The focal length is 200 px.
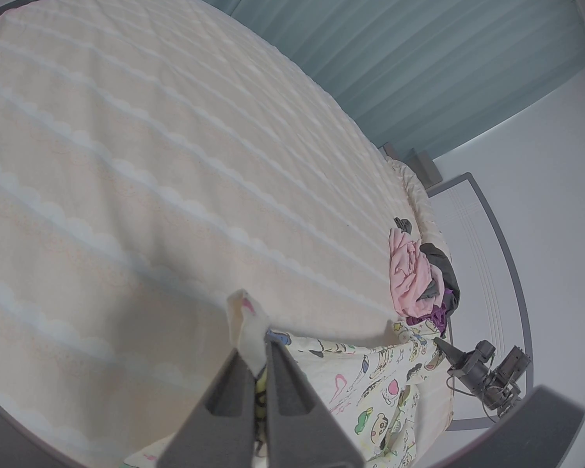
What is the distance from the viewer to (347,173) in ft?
1.794

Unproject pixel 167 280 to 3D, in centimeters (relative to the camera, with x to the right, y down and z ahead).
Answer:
(-10.6, 4.0, 14.9)

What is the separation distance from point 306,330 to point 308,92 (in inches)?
29.79

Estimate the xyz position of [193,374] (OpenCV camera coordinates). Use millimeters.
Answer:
(-78, 119, 135)

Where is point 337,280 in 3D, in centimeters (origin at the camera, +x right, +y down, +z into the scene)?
(7.4, 7.5, 32.5)

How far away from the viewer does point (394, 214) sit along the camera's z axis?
749mm

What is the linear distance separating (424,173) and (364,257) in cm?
146.4

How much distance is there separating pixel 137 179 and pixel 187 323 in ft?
0.474

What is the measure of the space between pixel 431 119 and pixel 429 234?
3.084ft

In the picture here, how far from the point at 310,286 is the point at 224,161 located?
0.673ft

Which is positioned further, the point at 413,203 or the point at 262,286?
the point at 413,203

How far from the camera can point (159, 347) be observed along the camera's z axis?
0.125m

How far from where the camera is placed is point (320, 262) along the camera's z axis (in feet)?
1.016

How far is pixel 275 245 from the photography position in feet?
0.838

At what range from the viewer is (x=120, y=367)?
9.8 cm

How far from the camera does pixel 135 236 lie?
0.141m

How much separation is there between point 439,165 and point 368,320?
64.76 inches

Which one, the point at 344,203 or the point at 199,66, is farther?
the point at 344,203

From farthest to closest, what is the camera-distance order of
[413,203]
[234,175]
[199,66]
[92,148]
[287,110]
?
[413,203]
[287,110]
[199,66]
[234,175]
[92,148]

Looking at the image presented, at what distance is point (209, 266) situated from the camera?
0.601ft

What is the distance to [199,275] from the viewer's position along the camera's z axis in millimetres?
172

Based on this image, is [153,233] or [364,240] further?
[364,240]

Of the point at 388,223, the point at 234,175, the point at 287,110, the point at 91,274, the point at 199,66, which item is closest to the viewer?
the point at 91,274
